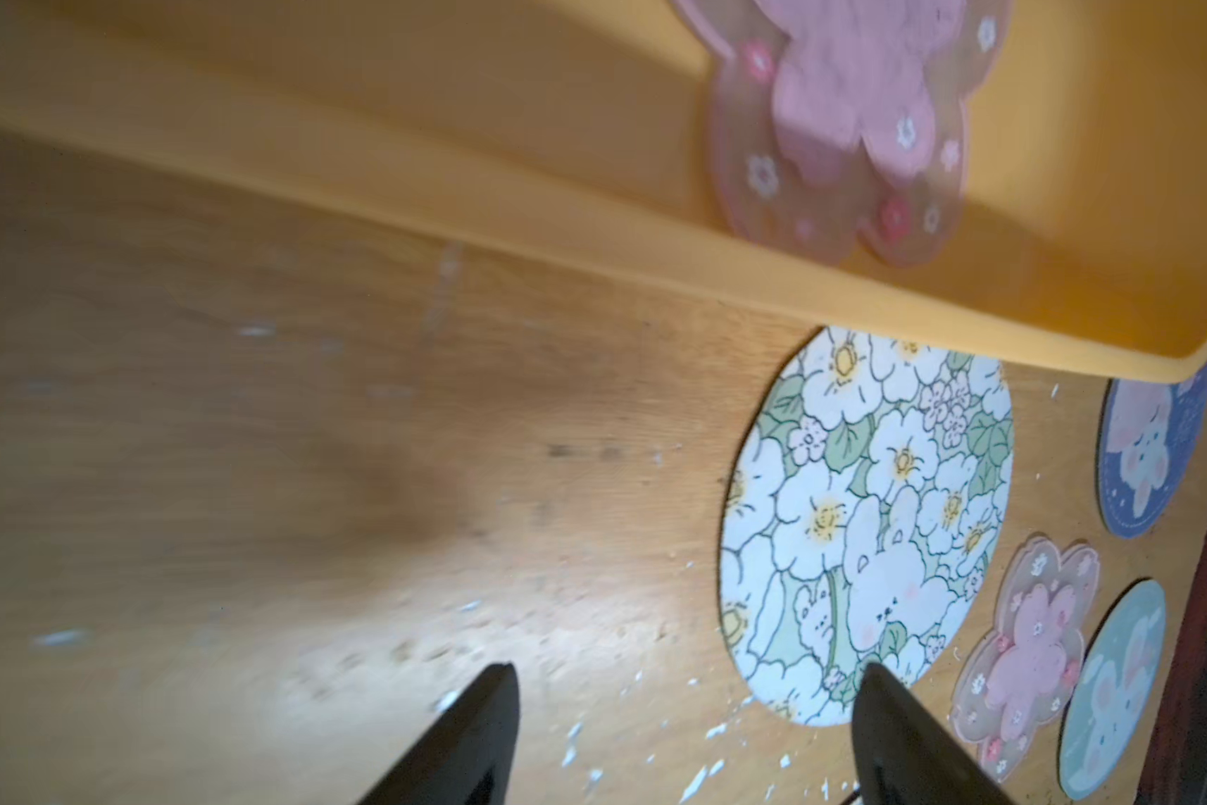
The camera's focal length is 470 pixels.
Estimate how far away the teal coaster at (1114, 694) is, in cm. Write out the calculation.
True size ≈ 17.9 cm
Opposite edges: (1071, 799), (1154, 580)
Size in the image = √((1154 - 1071)² + (799 - 580)²) = 234 px
Distance from the camera = focal length · true size / size in the image = 470 · 17.9 / 234 = 36.0 cm
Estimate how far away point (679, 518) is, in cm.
15.2
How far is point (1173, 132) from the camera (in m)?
0.173
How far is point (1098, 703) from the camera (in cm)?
37.1
